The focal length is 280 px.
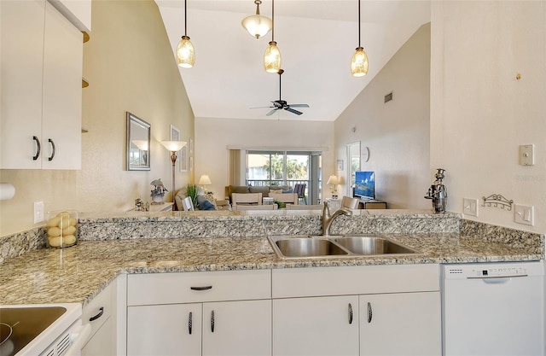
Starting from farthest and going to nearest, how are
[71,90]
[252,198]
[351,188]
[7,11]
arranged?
1. [351,188]
2. [252,198]
3. [71,90]
4. [7,11]

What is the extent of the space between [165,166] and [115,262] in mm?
3260

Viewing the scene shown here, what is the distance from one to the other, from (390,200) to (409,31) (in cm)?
278

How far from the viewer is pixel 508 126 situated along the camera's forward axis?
1.52 meters

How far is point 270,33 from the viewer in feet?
14.3

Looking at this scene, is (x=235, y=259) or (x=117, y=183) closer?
(x=235, y=259)

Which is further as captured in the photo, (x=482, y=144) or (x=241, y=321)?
(x=482, y=144)

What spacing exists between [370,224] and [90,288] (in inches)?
61.6

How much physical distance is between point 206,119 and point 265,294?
22.3 ft

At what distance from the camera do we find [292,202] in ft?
20.6

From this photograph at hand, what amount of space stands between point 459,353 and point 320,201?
6.72 meters

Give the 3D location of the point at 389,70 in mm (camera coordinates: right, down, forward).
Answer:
(2108, -1946, 5102)

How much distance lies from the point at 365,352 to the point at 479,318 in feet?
1.91

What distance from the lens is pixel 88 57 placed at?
2037 mm

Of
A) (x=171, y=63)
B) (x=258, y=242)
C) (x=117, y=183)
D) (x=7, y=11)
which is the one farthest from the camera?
(x=171, y=63)

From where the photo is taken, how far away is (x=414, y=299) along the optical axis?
53.2 inches

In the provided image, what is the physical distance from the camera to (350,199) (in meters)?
4.56

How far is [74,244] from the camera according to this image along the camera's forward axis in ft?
5.10

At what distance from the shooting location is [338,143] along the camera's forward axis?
25.3 feet

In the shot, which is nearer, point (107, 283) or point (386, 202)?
point (107, 283)

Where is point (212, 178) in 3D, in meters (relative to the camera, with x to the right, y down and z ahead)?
(-1.59, 0.02, 7.47)

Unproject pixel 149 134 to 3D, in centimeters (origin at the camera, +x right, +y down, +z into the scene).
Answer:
(-153, -54, 350)

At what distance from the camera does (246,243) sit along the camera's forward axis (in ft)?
5.29
